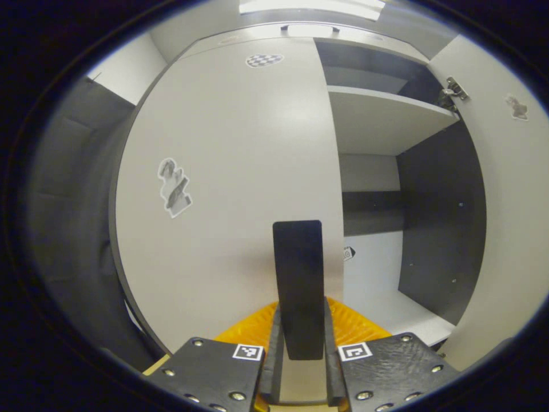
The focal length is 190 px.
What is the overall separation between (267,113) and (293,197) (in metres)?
0.103

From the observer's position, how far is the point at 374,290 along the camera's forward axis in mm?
417

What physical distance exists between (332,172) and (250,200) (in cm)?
7.8

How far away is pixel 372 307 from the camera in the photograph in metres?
0.368

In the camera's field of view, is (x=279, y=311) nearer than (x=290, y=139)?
Yes

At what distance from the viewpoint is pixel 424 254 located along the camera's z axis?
0.292 meters

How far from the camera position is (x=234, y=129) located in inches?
6.62

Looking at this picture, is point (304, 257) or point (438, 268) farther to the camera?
point (438, 268)

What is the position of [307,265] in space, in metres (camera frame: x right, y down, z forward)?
(0.020, 0.042, 0.107)

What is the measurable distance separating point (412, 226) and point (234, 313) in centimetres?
43.0

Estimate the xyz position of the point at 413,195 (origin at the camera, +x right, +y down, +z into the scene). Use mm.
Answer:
(325, -31, 342)

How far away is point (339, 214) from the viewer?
0.492ft

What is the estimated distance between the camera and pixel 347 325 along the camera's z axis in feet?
0.272

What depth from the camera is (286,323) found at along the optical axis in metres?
0.105

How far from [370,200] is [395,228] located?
11.7 centimetres

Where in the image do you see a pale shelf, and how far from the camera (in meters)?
[386, 117], 0.231 meters

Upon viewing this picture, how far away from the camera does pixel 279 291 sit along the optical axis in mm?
109
